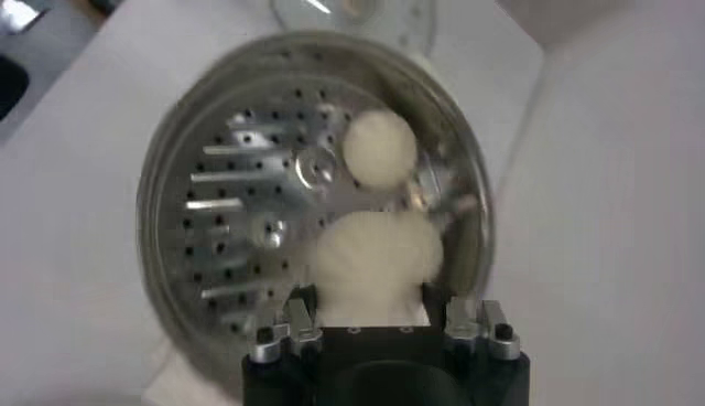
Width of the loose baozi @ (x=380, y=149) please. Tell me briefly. Close to 7 cm.
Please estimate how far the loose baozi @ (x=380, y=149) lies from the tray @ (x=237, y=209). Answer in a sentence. My estimate is 14 cm.
